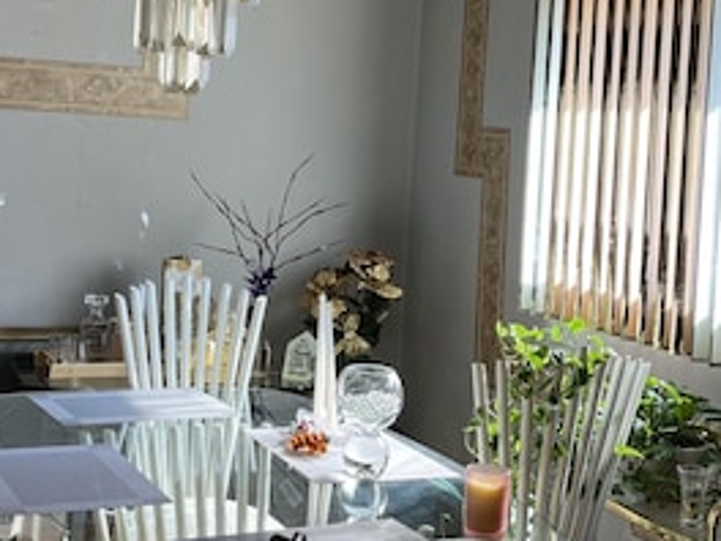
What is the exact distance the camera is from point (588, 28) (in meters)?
4.12

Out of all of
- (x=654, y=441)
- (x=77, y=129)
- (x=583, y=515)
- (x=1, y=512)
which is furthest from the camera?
(x=77, y=129)

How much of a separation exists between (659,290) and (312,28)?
194 cm

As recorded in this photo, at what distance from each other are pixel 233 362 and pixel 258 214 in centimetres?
158

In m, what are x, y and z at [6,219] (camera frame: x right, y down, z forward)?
(-1.23, -0.18, 4.78)

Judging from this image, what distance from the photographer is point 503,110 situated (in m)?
4.62

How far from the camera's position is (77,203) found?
4859mm

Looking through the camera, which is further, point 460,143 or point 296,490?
point 460,143

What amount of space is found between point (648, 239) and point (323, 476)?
4.53 ft

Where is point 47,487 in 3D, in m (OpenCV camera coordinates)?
(-0.58, 0.40, 2.59)

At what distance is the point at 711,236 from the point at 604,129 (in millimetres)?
598

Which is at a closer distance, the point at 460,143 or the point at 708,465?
the point at 708,465

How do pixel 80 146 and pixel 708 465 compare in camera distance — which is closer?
pixel 708 465

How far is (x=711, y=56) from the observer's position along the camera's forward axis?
11.7ft

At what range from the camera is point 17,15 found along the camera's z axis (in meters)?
4.70

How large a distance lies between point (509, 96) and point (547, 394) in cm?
180

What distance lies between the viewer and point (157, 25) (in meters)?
2.81

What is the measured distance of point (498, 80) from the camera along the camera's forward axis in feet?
15.3

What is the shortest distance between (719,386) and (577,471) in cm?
81

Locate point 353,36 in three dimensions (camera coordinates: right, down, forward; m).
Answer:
(-0.03, -0.88, 5.19)

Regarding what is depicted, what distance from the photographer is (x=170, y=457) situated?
2.89 metres

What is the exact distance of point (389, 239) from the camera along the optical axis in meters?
5.32

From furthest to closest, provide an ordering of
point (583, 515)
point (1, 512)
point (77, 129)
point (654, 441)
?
point (77, 129)
point (654, 441)
point (583, 515)
point (1, 512)
